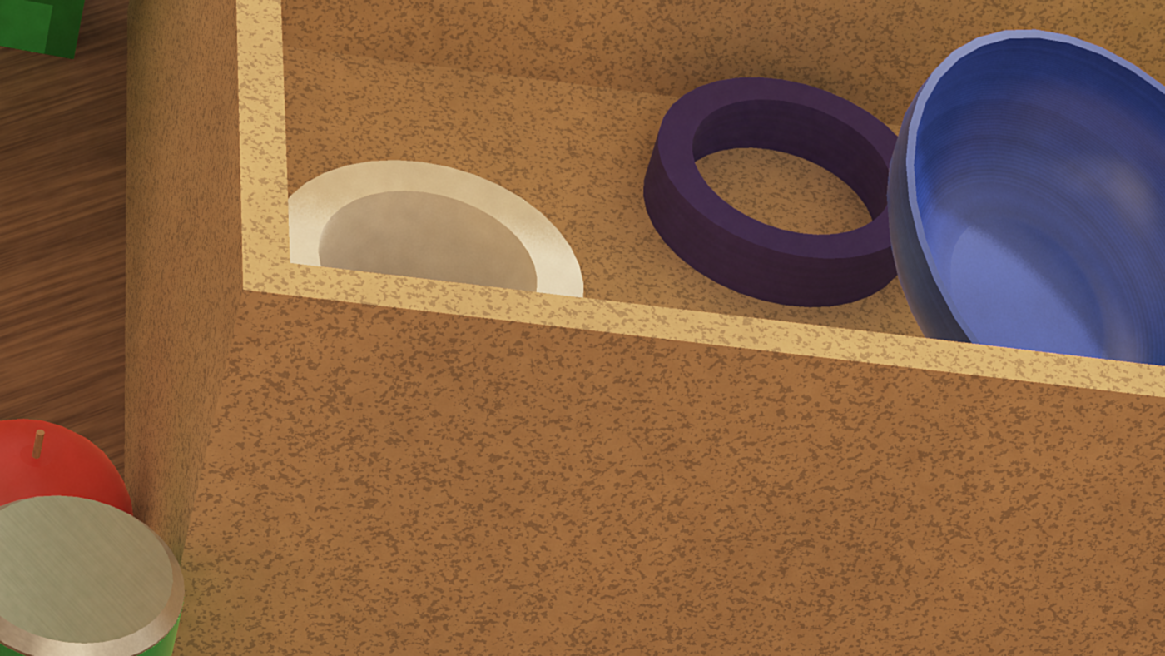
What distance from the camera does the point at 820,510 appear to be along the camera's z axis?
1.247 m

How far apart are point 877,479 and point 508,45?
421 millimetres

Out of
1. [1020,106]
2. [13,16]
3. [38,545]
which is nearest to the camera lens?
[38,545]

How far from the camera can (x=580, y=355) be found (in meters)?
1.198

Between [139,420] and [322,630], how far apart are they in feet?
0.528

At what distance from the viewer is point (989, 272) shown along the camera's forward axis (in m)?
1.403

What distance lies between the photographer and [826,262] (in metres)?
1.550

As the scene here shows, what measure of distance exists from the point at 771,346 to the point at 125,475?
0.303 m

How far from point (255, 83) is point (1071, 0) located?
47.6cm

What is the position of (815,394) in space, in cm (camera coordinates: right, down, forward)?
(6.6, 1.9, 121.5)

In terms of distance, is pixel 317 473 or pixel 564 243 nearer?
pixel 317 473

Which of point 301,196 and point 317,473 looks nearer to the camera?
point 317,473

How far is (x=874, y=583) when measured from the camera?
126.9 cm

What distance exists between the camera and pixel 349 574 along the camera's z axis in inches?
49.21

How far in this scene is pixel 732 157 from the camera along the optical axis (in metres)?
1.619

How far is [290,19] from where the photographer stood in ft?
5.251

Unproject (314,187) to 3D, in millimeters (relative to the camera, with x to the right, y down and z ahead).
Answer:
(-92, -48, 1477)
